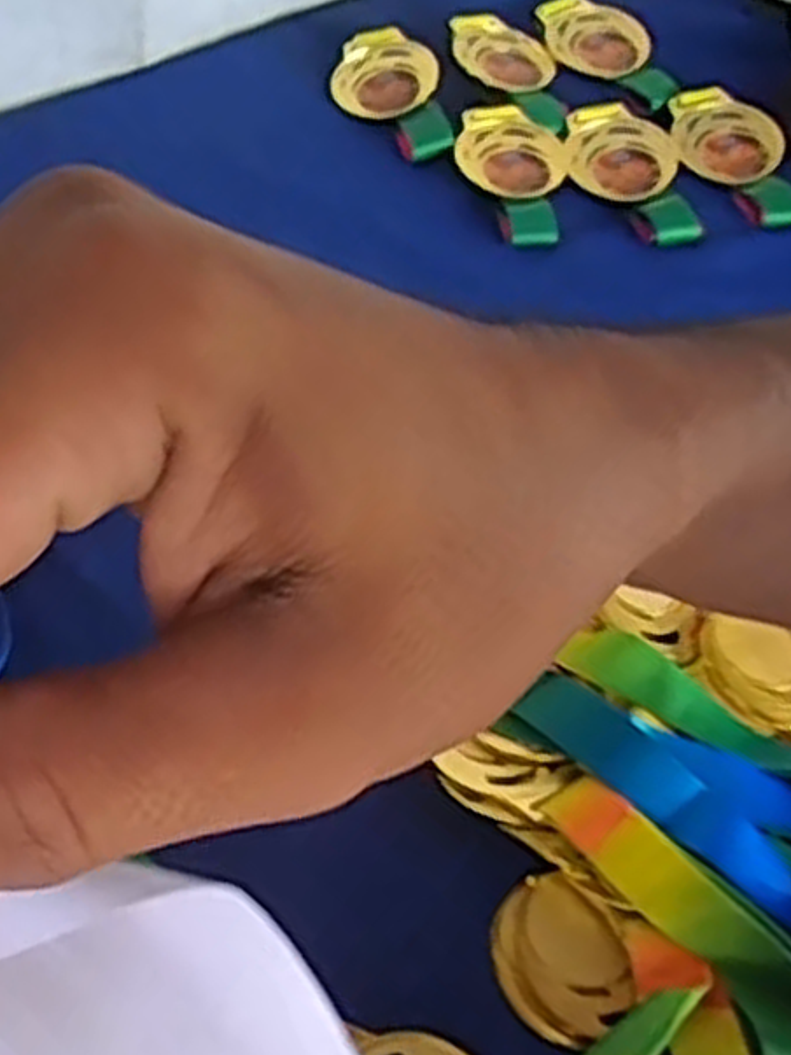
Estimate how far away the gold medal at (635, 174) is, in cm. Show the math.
Opposite edges: (566, 124), (705, 230)
Physical span ≈ 10.0 cm
Span in pixels = √((705 - 566)² + (230 - 124)²) = 175 px
Focal length ≈ 1250 px
Depth = focal length · physical span / span in pixels = 1250 · 10.0 / 175 = 71.4 cm
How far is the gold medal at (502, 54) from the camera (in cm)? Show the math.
Opposite edges: (448, 27), (554, 80)
Physical span ≈ 7.3 cm
Span in pixels = √((554 - 448)² + (80 - 27)²) = 119 px
Depth = focal length · physical span / span in pixels = 1250 · 7.3 / 119 = 76.7 cm
